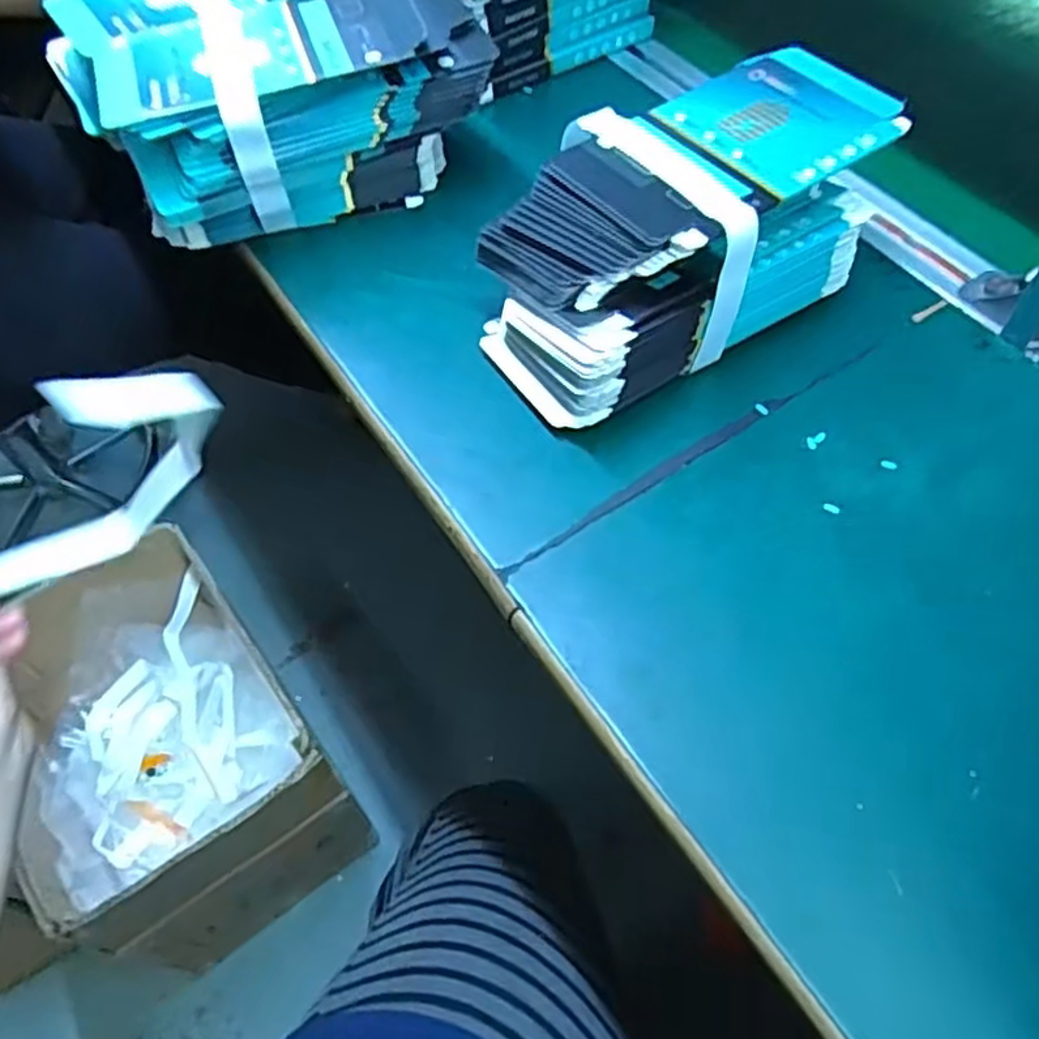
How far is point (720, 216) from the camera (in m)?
0.387
